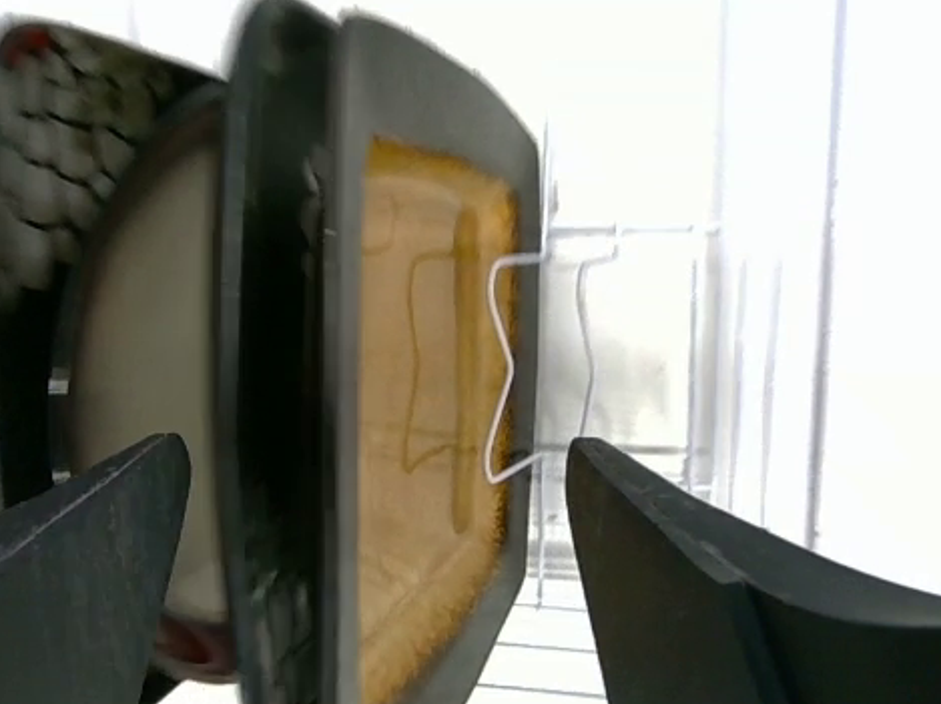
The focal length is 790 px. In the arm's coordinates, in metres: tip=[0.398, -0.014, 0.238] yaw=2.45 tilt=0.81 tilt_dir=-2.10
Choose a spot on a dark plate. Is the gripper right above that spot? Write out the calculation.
Dark plate: at (438, 119)
Where the gripper would land: (444, 387)
Error right in the picture ≈ 0.003 m
Error up in the picture ≈ 0.075 m
Picture right, in the arm's axes = (cos(yaw), sin(yaw)) = (cos(2.45), sin(2.45)) = (-0.770, 0.638)
Picture up, in the arm's axes = (-sin(yaw), cos(yaw)) = (-0.638, -0.770)
Move = error right * picture right + error up * picture up = 0.003 * (-0.770, 0.638) + 0.075 * (-0.638, -0.770) = (-0.050, -0.056) m
Goal = tip + move = (0.398, -0.014) + (-0.050, -0.056) = (0.348, -0.070) m
Distance to move = sqrt((-0.050)^2 + (-0.056)^2) = 0.075 m
Lined up (within 0.02 m)? 0.075 >= 0.02, so no
